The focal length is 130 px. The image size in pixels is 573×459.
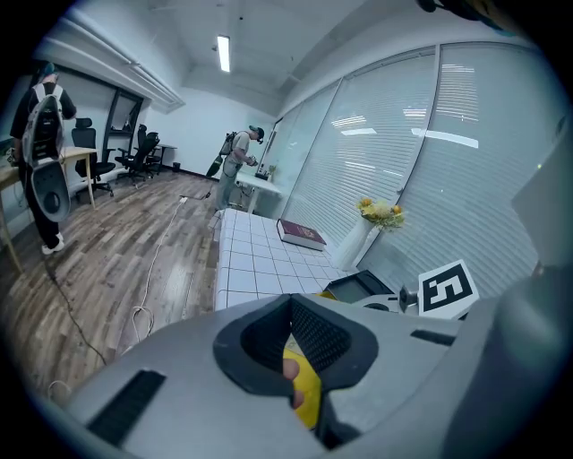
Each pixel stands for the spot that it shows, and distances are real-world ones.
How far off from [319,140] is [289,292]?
4.774ft

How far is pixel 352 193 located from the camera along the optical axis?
78.9 centimetres

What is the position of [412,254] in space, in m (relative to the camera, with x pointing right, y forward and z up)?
(0.525, 0.448, -0.106)

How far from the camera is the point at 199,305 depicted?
816 millimetres

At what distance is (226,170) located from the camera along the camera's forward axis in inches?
73.22

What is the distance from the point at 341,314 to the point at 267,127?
181.82 inches

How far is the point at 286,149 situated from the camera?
2.09 m

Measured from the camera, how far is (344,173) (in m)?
0.88

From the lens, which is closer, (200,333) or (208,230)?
(200,333)

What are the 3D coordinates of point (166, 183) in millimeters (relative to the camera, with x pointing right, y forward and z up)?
(-2639, 2298, 1002)

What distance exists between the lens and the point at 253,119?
323.3 cm

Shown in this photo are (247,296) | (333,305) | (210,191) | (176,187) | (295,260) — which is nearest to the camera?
(333,305)

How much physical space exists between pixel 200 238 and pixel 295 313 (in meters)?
1.70

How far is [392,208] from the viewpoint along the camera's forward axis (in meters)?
0.43

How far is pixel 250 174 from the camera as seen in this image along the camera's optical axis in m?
2.34

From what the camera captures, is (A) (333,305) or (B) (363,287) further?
(B) (363,287)

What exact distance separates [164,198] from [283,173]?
6.681 feet

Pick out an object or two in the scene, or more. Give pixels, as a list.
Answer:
- yellow wall (306, 395)
